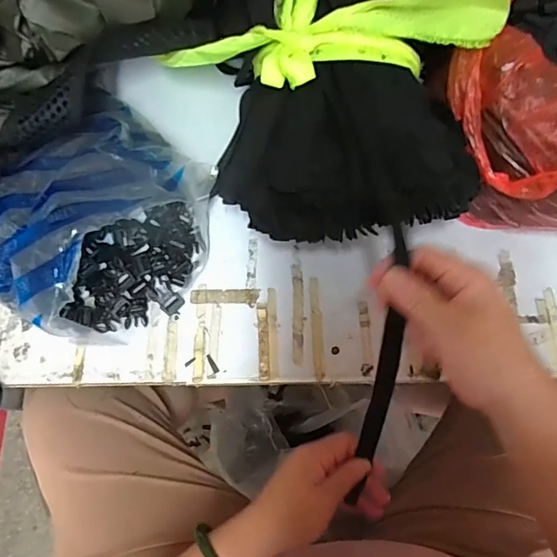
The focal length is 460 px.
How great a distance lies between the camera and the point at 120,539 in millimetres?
467

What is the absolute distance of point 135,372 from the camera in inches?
17.32

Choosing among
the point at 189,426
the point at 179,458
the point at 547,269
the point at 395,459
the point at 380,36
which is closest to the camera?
the point at 380,36

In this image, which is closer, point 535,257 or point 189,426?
point 535,257

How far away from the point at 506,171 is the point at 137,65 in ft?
1.343

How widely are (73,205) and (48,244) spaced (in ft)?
0.121

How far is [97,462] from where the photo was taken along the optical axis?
0.488m

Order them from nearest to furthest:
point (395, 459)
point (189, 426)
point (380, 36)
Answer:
point (380, 36), point (395, 459), point (189, 426)

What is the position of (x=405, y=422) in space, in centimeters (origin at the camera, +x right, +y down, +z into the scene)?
(20.1, 22.9, 71.2)

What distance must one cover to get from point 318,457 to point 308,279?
0.560 feet

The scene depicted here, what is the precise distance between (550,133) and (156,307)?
371 mm

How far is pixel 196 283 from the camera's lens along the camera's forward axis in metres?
0.462

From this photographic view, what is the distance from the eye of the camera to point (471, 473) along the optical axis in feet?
1.674

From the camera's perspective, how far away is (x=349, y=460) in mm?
382

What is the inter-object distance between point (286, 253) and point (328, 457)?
202 mm

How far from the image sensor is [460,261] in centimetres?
30.3

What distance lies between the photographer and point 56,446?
1.615 ft

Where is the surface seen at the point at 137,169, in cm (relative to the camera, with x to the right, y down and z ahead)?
(-12.7, -9.8, 42.6)

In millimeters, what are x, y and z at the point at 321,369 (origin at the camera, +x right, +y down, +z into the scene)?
(41, 87, 431)

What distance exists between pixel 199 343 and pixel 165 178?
16.0cm

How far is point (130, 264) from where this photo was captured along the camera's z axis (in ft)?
1.517

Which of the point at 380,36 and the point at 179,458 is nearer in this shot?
the point at 380,36
